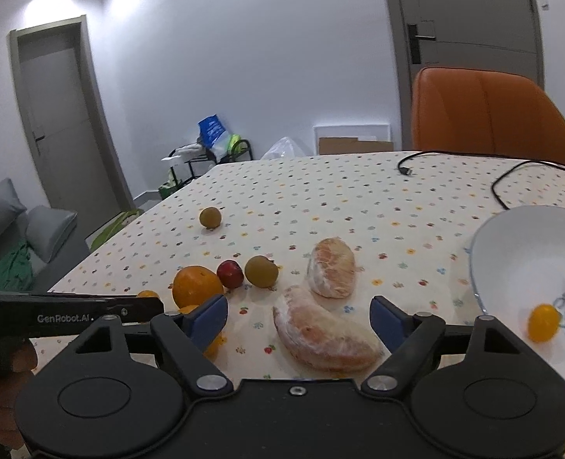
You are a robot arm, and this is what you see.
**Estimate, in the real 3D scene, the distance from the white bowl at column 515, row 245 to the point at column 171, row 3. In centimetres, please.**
~239.9 centimetres

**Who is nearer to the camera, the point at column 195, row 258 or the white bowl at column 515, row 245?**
the white bowl at column 515, row 245

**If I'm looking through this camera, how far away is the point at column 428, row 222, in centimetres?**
~27.5 centimetres

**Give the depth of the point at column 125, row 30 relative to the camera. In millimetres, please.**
~1786 millimetres

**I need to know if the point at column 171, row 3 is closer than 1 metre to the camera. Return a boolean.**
false

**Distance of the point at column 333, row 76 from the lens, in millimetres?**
~1499 millimetres

